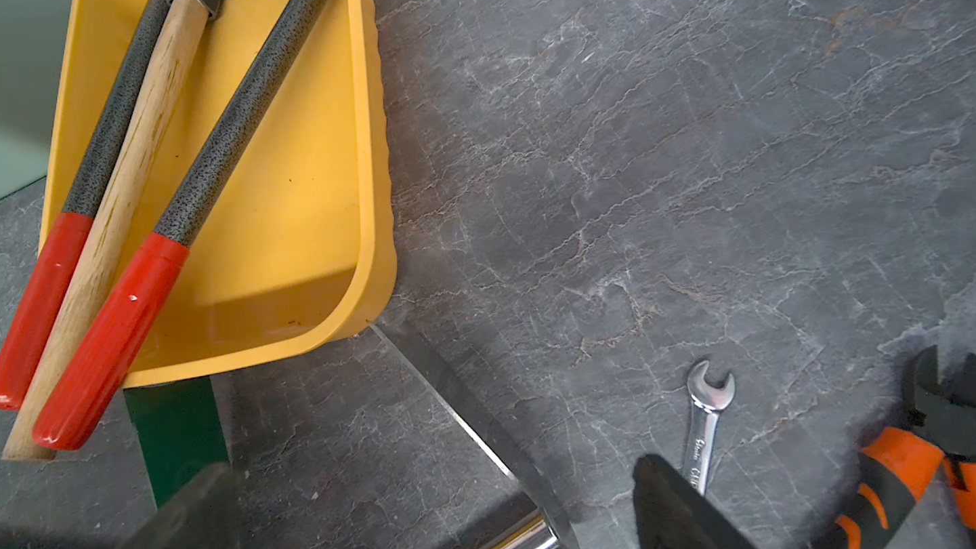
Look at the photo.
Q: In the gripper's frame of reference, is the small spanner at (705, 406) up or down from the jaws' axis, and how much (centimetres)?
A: 7.8 cm down
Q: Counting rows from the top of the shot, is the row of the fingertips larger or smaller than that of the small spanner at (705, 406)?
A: larger
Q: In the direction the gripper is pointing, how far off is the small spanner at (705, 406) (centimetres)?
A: 10.5 cm
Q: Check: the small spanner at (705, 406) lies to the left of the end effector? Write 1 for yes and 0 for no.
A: 0
